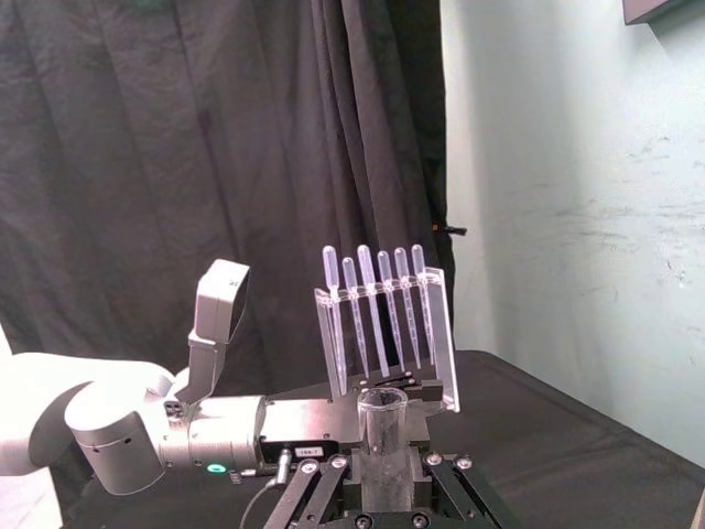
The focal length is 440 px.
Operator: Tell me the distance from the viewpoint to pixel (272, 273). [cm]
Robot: Looks like 120.2 centimetres.
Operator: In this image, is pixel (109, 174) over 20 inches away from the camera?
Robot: Yes
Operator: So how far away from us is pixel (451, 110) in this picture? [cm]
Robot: That's 129.1 centimetres.
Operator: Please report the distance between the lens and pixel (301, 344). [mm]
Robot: About 1232 millimetres.
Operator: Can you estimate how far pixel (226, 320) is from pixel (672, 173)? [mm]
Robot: I'd say 700 millimetres.
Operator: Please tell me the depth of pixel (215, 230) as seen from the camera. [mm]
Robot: Roughly 1179 millimetres from the viewpoint.
